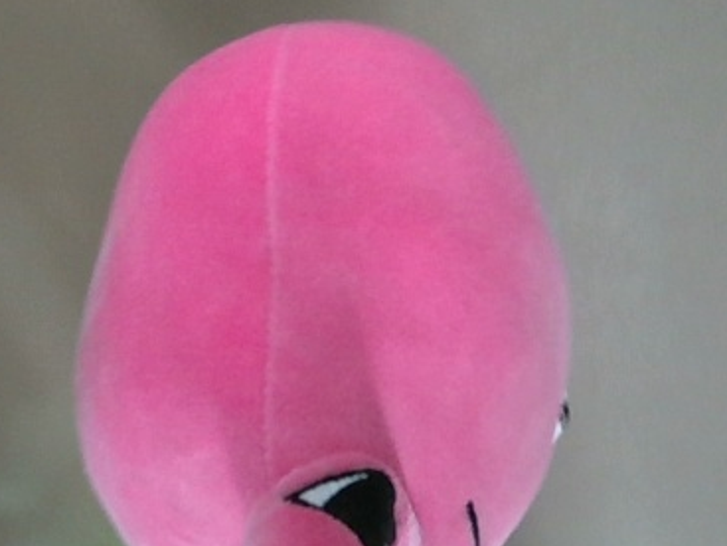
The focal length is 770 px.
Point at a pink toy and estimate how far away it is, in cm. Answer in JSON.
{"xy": [324, 347], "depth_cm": 16.7}
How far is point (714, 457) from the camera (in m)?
0.659
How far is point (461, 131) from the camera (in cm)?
20.3
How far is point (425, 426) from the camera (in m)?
0.171
